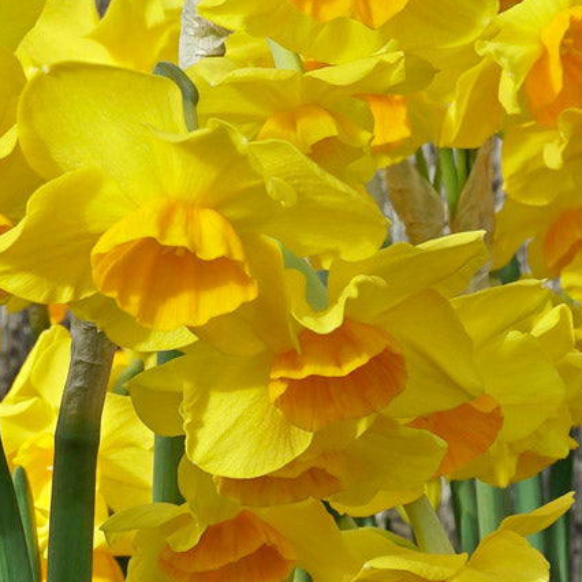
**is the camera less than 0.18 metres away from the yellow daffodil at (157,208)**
no

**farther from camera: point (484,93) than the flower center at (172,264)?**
yes

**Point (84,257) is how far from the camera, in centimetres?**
Point (84,257) sits about 39.1 centimetres away.

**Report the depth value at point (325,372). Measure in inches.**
Its depth is about 15.1 inches.

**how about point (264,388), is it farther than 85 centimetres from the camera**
no

